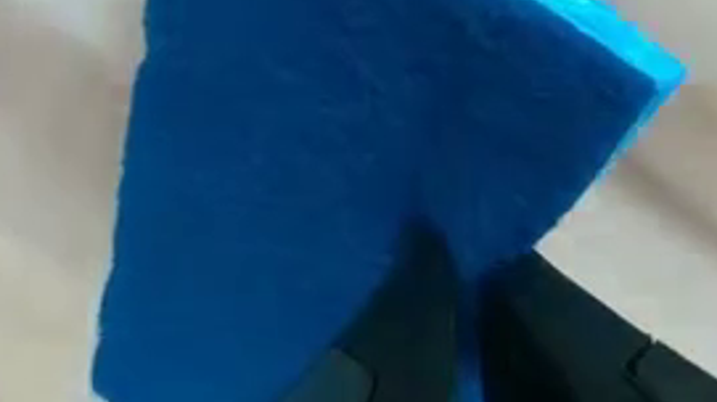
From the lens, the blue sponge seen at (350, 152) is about 10.7 cm away.
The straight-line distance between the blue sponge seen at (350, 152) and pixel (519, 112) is 2.3 cm.
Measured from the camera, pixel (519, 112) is 9.4 cm away.
